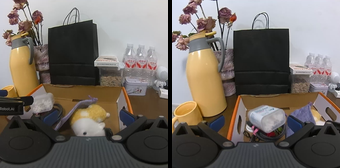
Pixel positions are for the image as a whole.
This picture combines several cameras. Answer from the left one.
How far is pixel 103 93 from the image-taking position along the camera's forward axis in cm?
34.3

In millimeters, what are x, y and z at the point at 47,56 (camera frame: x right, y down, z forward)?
(-206, -154, 492)

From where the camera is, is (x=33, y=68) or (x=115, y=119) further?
(x=33, y=68)

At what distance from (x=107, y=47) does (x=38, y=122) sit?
0.49m

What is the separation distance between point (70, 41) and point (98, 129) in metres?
0.39

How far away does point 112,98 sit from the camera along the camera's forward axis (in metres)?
0.34

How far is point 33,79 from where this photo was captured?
423mm

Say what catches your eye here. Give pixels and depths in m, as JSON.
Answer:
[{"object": "yellow-and-white plush toy", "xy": [89, 118], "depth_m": 0.206}, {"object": "tin", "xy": [136, 85], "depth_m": 0.373}, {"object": "purple knit pouch", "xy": [83, 104], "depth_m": 0.246}, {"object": "seed jar", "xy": [110, 77], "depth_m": 0.412}]

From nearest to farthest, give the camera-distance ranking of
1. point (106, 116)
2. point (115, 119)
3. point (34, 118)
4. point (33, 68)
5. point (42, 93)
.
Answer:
point (34, 118) → point (106, 116) → point (115, 119) → point (42, 93) → point (33, 68)

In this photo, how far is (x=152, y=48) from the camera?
0.37 metres

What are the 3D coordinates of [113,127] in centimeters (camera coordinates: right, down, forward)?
(8.3, 12.4, 24.3)

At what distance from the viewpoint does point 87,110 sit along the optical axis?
0.774 ft

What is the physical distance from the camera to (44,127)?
0.07 metres

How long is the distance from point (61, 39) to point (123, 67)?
31.7cm

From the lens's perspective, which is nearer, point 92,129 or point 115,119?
point 92,129

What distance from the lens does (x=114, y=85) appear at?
1.387ft

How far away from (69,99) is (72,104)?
3.4 centimetres

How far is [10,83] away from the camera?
870mm
